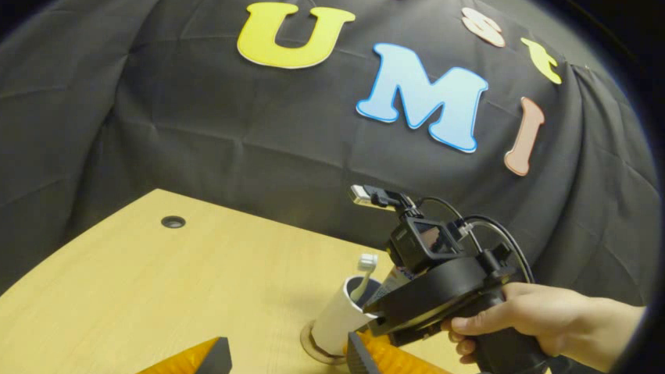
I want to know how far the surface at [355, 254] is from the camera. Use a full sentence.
Relative to the camera, the surface at [355, 254] sits at a depth of 24.9 in.

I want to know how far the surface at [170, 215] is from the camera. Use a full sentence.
Relative to the camera, the surface at [170, 215] sits at a depth of 19.5 in.

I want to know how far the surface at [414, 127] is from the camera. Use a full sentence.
Relative to the camera, the surface at [414, 127] sits at a depth of 31.3 in.

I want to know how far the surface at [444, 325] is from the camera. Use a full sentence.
Relative to the camera, the surface at [444, 325] sits at a depth of 6.7 in.

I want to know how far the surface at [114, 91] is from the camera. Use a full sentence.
Relative to the camera, the surface at [114, 91] sits at a depth of 23.0 in.

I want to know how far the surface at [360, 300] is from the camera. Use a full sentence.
Relative to the camera, the surface at [360, 300] sits at a depth of 11.4 in.

